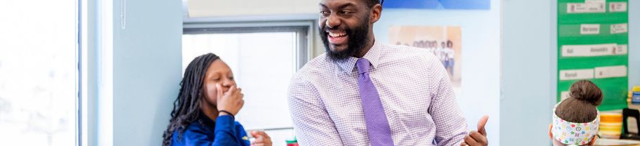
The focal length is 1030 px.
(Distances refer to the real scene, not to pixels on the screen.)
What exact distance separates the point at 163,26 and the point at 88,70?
0.35m

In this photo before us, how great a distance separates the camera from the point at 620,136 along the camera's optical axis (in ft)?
18.6

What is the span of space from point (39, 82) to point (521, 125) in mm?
2322

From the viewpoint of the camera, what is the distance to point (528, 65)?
16.6 feet

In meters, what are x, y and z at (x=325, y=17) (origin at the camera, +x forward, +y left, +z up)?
(3.22, -0.02, 0.17)

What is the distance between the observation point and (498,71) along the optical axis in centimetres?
493

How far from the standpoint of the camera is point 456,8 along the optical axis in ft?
16.4

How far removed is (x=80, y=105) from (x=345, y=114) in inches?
55.9

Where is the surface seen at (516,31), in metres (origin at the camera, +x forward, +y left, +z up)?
(5.00, -0.95, 0.20)

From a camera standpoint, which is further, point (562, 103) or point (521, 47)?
point (521, 47)

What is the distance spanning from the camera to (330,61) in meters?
3.30

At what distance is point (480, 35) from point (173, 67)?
5.15 ft

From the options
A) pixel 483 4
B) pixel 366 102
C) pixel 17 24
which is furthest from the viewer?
pixel 483 4

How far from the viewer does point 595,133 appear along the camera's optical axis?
140 inches

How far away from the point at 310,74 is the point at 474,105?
6.16ft

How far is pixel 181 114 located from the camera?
419cm

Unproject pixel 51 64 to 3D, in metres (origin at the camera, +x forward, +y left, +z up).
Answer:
(4.12, 1.07, 0.04)

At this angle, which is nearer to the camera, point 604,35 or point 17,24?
point 17,24

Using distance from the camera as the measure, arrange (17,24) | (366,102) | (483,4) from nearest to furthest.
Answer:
(366,102)
(17,24)
(483,4)

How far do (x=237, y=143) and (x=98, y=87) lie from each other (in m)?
0.61

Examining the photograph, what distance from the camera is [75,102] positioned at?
419 centimetres

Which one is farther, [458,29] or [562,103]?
[458,29]

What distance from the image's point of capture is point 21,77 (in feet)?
13.2
